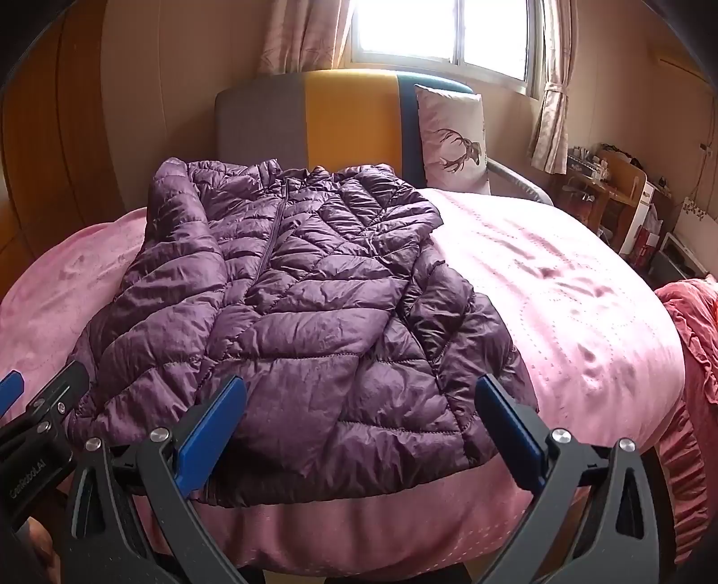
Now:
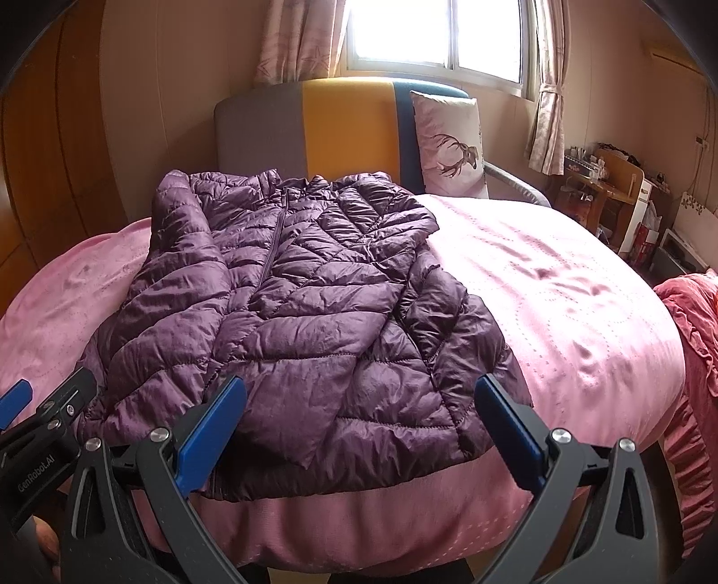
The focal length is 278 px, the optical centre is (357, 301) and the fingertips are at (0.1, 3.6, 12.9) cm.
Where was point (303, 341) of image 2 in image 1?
[302, 339]
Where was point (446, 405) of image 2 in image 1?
[452, 409]
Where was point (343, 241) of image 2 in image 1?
[345, 233]
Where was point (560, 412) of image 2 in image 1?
[564, 416]
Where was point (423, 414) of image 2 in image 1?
[428, 419]
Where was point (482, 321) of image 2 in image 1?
[490, 322]
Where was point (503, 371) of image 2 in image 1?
[510, 374]
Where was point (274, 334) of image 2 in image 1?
[272, 331]
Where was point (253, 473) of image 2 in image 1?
[249, 479]
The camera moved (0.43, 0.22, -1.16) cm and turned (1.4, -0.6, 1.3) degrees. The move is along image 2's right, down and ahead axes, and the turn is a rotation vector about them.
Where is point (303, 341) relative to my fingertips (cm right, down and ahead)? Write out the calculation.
Match in image 1: (302, 339)
Lens distortion: small
With the camera's turn undone = (302, 339) rotated by (-1.4, 0.6, -1.3) degrees = (306, 347)
Shift in y = 347 - 341 = 6 px, too small to triangulate
Estimated depth ≈ 18.6 cm
Right of the camera = (x - centre x) * depth / focal length = (303 - 357) * 18.6 / 278 = -3.6 cm
Down from the camera = (y - centre y) * depth / focal length = (341 - 301) * 18.6 / 278 = 2.7 cm
From the fingertips = (right, down, depth) - fingertips = (-3.6, 2.7, 18.6) - (0.1, 3.6, 12.9) = (-3.7, -0.9, 5.7) cm
Between the fingers? no
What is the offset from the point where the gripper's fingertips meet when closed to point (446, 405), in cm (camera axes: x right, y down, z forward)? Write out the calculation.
Match in image 1: (452, 409)
Lens distortion: significant, but it mostly cancels in the depth
With the camera's turn undone = (452, 409) rotated by (-1.4, 0.6, -1.3) degrees = (459, 415)
Shift in x = 459 - 446 = 13 px
Pixels from centre = 459 - 357 = 102 px
Depth = (focal length * move right - pixels from centre * move ahead) / shift = (278 * 0.43 - 102 * (-1.16)) / 13 = (119.54 - (-118.32)) / 13 = 237.86 / 13 = 18.3 cm
Right of the camera ≈ 6.5 cm
Down from the camera ≈ 7.4 cm
From the fingertips = (right, down, depth) - fingertips = (6.5, 7.4, 18.3) - (0.1, 3.6, 12.9) = (6.4, 3.8, 5.4) cm
Between the fingers? no
